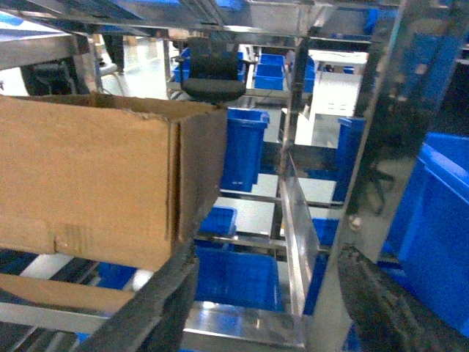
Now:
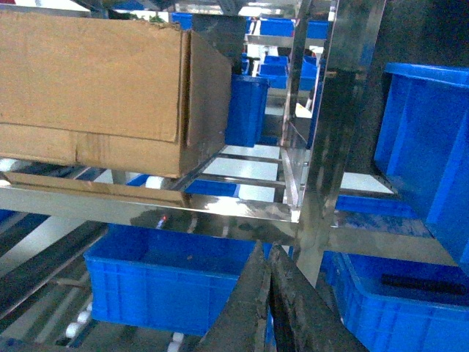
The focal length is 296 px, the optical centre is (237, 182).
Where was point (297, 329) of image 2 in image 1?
on the gripper
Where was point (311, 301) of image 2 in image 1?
on the gripper
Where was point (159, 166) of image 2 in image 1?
[148, 260]
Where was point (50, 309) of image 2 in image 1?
out of view
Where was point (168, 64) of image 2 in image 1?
[155, 159]
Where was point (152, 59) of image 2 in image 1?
[137, 153]
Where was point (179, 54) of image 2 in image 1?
[168, 148]
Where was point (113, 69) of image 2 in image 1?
[93, 161]
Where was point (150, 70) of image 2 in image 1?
[135, 164]
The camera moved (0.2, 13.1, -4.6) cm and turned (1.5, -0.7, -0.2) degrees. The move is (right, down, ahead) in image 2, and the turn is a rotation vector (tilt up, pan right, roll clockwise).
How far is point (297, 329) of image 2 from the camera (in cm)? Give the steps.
Match in image 1: it moves with the camera, so can't triangulate
Depth ≈ 6.5 cm
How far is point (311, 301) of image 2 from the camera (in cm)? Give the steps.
Match in image 1: it moves with the camera, so can't triangulate
Depth ≈ 7.2 cm
